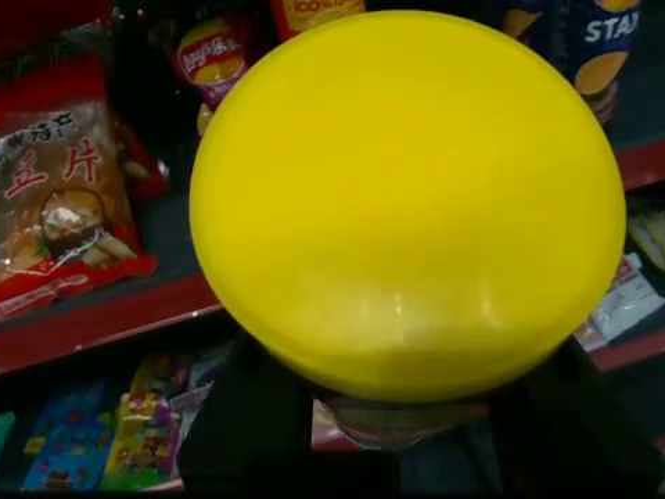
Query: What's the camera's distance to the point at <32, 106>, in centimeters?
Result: 52.0 centimeters.
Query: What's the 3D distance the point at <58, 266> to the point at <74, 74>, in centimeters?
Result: 22.9 centimeters.
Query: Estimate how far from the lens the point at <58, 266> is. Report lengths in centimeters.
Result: 45.9 centimeters.
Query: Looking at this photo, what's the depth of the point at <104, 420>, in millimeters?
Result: 825 millimeters.
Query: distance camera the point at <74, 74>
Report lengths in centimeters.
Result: 53.4 centimeters.
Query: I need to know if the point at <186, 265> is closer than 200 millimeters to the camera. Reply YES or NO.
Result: NO.
